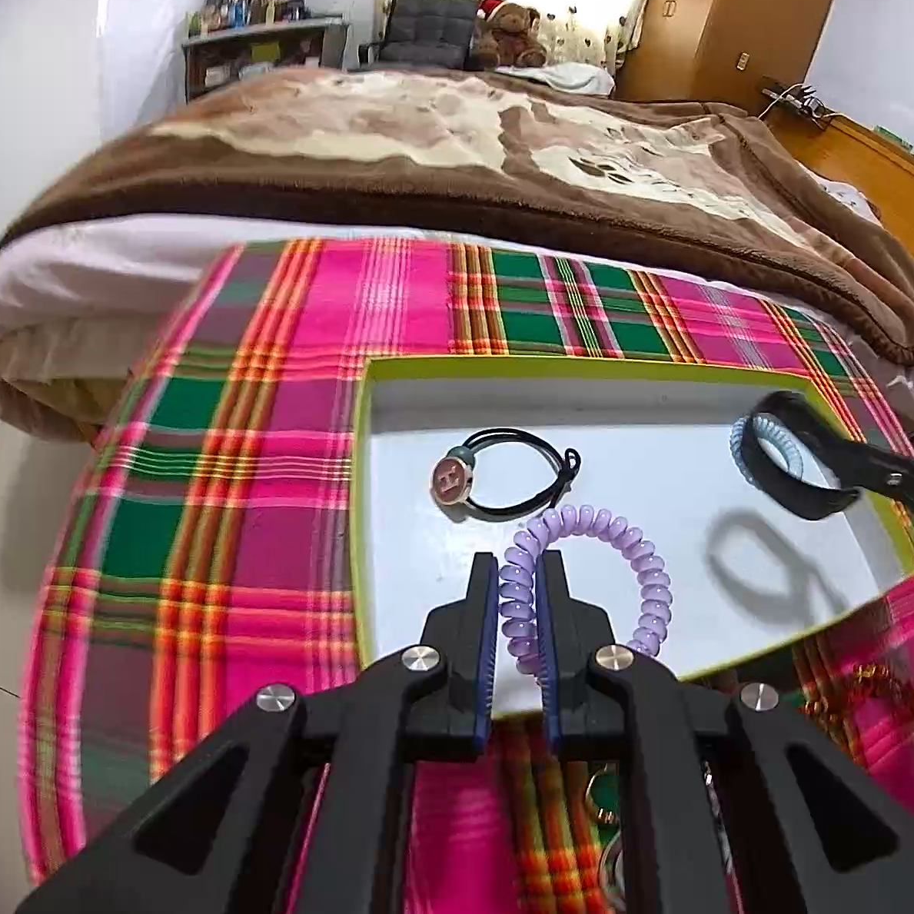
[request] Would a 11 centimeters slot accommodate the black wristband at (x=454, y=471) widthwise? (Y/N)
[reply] Y.
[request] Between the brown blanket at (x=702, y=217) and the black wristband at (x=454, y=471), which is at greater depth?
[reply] The brown blanket.
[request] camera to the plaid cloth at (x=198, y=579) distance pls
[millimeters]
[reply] Around 150 millimeters.
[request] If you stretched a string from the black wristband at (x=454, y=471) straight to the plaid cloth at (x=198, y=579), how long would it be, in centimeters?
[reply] Around 11.6 centimeters.
